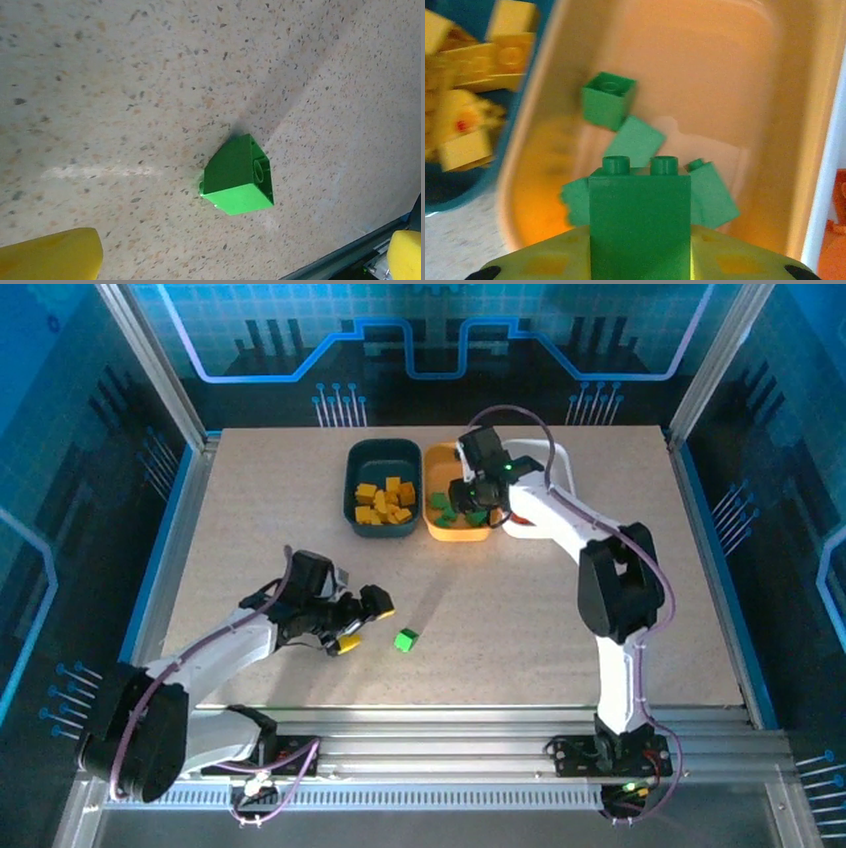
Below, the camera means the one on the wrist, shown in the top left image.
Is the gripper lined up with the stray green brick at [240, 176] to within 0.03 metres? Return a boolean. true
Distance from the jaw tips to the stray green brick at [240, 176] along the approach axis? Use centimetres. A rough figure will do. 6 centimetres
